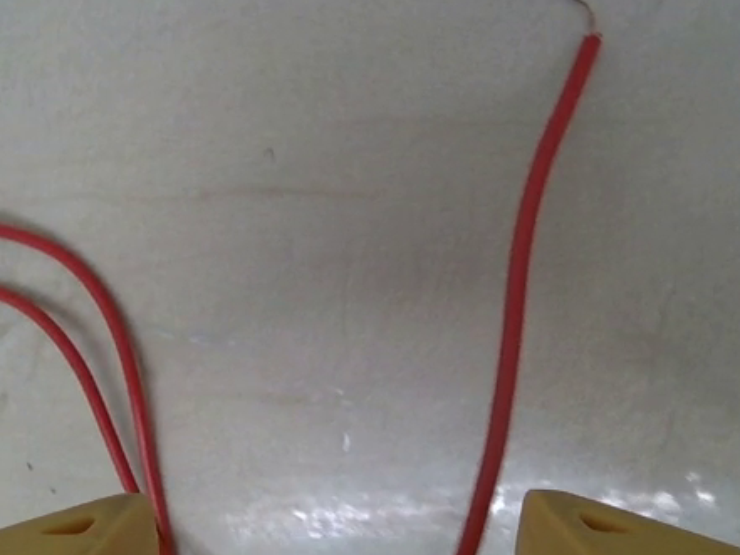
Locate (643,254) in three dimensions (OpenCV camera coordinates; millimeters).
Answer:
(47, -4, 117)

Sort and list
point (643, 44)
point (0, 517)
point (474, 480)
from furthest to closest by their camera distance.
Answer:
point (0, 517), point (474, 480), point (643, 44)

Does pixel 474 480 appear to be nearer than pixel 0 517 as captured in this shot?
Yes

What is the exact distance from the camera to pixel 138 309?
0.483ft

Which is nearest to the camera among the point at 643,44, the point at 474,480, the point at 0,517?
the point at 643,44

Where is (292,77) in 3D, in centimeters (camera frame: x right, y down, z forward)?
(-1.5, -3.9, 12.9)

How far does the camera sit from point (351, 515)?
0.463ft

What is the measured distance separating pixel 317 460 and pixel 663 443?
68mm

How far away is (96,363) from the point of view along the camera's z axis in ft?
0.50

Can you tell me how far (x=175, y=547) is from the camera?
0.15 meters

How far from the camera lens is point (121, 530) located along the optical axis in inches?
3.14

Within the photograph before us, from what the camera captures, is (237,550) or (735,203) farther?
(237,550)

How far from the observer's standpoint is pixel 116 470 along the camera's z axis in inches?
6.05

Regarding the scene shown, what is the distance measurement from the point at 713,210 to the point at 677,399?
1.32 inches

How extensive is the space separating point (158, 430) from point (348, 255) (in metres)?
0.06

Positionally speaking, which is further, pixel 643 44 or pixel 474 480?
pixel 474 480

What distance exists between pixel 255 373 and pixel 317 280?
0.084 ft

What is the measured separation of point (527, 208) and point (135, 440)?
104mm

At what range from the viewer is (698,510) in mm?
122

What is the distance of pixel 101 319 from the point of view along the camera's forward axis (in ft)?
0.49

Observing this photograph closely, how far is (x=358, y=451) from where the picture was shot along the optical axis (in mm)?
138

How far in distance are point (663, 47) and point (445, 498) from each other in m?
0.09

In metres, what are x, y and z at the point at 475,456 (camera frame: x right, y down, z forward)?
(0.021, 0.035, 0.131)
